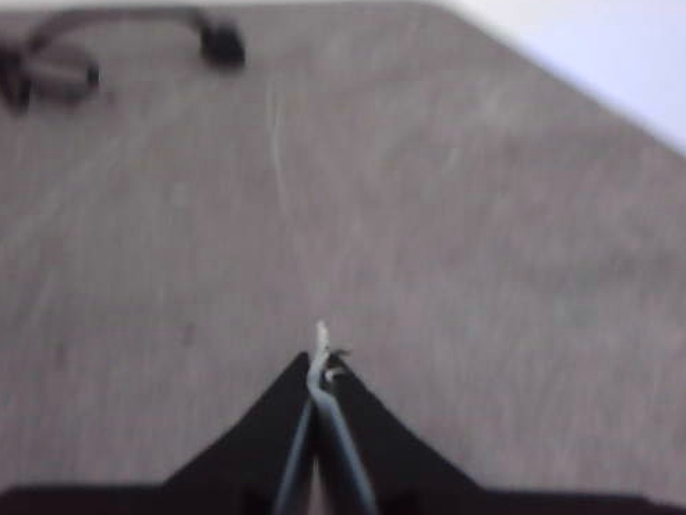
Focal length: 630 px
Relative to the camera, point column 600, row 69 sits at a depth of 887 mm.
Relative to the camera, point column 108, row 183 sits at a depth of 367 mm.
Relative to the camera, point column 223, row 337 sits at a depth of 279 mm.
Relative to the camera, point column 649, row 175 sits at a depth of 436 mm.
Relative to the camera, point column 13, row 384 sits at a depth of 247 mm.
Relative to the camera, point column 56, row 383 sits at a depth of 250 mm.
